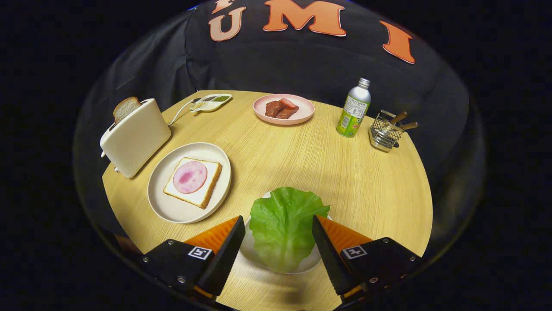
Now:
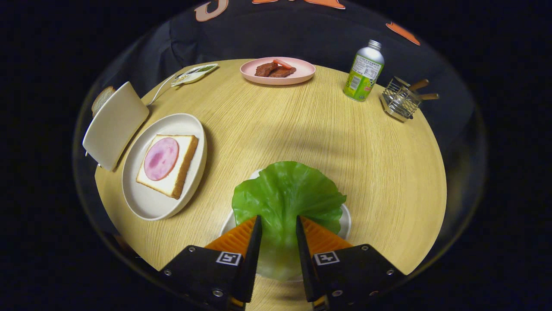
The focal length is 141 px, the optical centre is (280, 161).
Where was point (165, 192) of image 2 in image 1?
[195, 203]
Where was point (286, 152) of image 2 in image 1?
[288, 180]
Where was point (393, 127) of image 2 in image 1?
[377, 157]
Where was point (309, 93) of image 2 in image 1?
[308, 132]
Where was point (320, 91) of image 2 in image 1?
[317, 130]
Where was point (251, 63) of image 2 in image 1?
[261, 100]
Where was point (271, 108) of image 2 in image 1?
[278, 145]
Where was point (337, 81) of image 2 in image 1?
[332, 119]
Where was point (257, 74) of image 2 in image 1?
[267, 113]
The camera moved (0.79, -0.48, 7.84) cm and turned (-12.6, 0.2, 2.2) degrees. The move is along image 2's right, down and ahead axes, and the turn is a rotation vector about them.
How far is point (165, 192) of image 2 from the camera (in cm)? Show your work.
Match in image 1: (195, 203)
Lens distortion: too large to triangulate
Estimated depth ≈ 13.9 cm
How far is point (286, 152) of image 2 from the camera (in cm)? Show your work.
Match in image 1: (288, 180)
Lens distortion: small
Corrected for the turn = (288, 180) rotated by (12.6, -0.2, -2.2) degrees = (288, 149)
Disparity in y = 149 − 152 = -3 px, too small to triangulate
Estimated depth ≈ 20.0 cm
